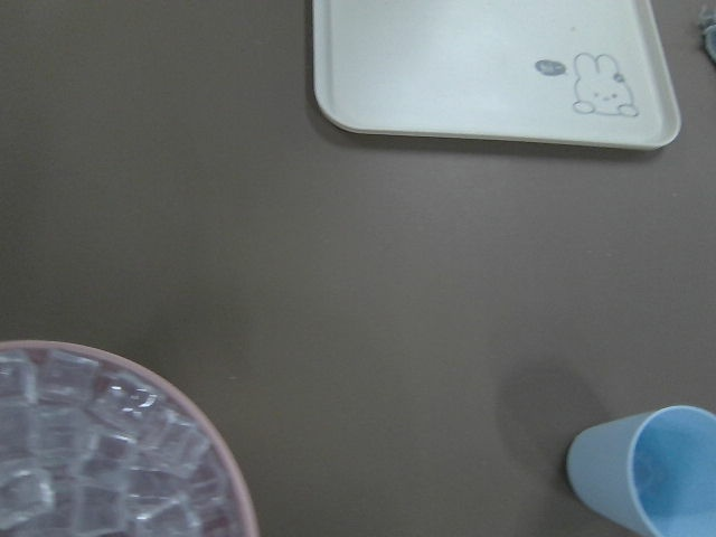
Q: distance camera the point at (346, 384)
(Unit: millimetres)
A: Approximately 355 mm.
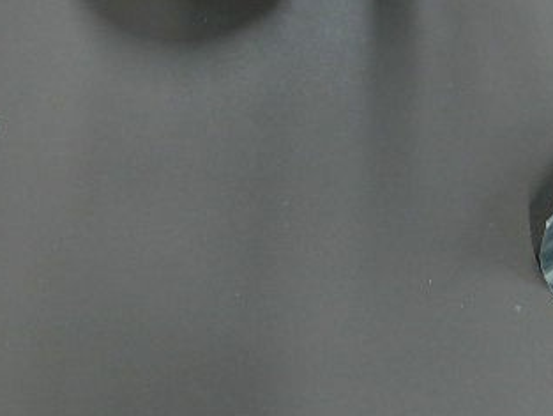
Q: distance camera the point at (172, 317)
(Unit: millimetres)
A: Approximately 431 mm.
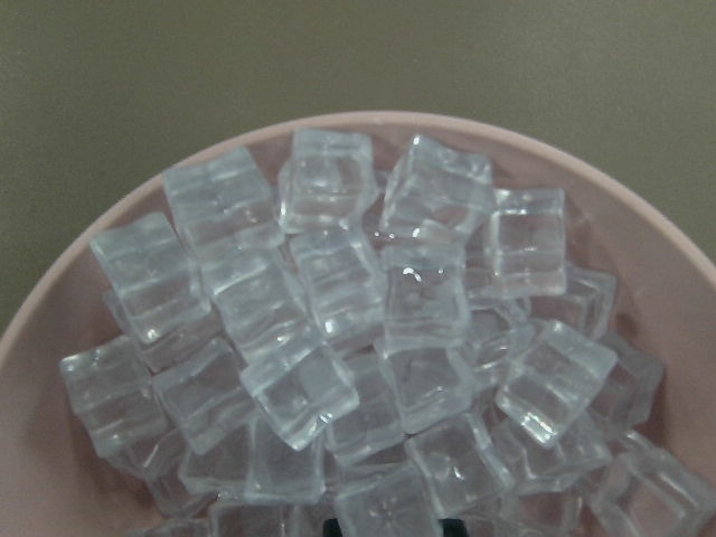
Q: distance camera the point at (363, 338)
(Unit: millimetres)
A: Approximately 146 mm.
